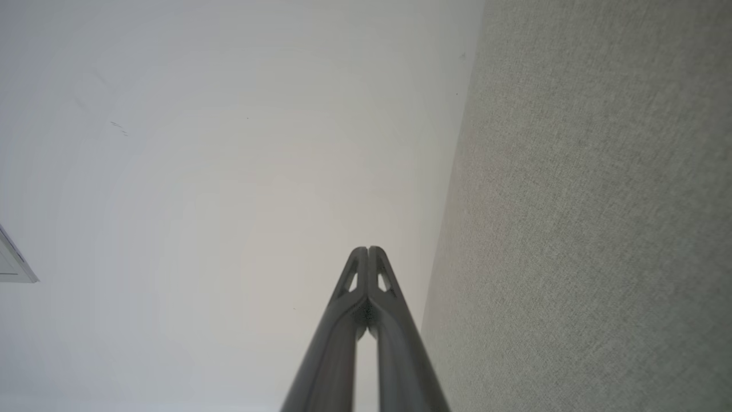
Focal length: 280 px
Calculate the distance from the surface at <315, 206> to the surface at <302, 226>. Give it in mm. Best guess: 65 mm.
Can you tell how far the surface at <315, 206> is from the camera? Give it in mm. Its depth is about 676 mm.
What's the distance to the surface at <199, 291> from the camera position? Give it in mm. I'd estimate 780 mm.
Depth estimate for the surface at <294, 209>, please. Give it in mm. Close to 675 mm.
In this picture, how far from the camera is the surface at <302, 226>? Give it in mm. The depth is 699 mm.
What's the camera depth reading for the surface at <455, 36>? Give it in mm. 508 mm or so.
